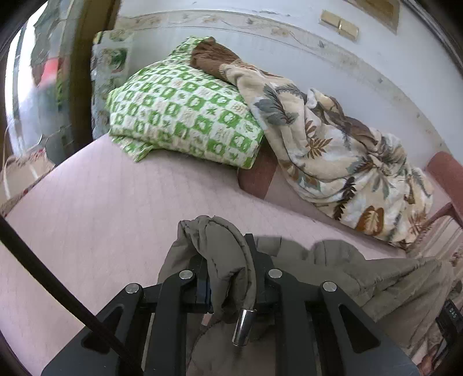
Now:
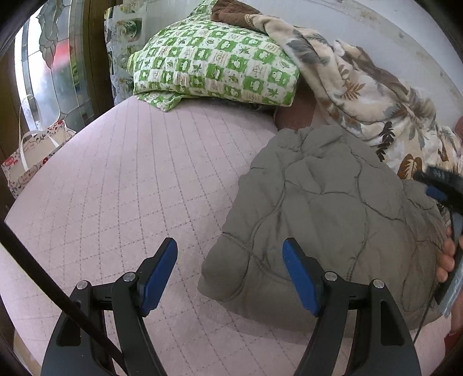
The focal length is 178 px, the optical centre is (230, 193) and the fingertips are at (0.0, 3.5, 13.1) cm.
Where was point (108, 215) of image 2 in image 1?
[84, 267]
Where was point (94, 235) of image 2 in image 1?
[74, 284]
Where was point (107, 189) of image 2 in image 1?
[82, 240]
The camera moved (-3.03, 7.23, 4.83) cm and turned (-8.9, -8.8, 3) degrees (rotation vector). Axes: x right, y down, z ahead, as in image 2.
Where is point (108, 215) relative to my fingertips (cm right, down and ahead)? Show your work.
In image 1: (84, 267)
Lens distortion: too large to triangulate
Depth ≈ 22.2 cm
Right of the camera ≈ -18.5 cm
Down from the camera ≈ 3.3 cm
Offset = (right, down, depth) - fingertips = (-18.5, 3.3, 22.2) - (0.0, 3.5, 13.1) = (-18.5, -0.2, 9.1) cm
If I closed now, would that point be between the fingertips? no
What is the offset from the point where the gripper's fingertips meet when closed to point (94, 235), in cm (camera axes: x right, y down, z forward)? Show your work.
In image 1: (74, 284)
Lens distortion: too large to triangulate
Depth ≈ 19.7 cm
Right of the camera ≈ -19.6 cm
Down from the camera ≈ 6.0 cm
Offset = (right, down, depth) - fingertips = (-19.6, 6.0, 19.7) - (0.0, 3.5, 13.1) = (-19.6, 2.5, 6.6) cm
If I closed now, would that point be between the fingertips? no
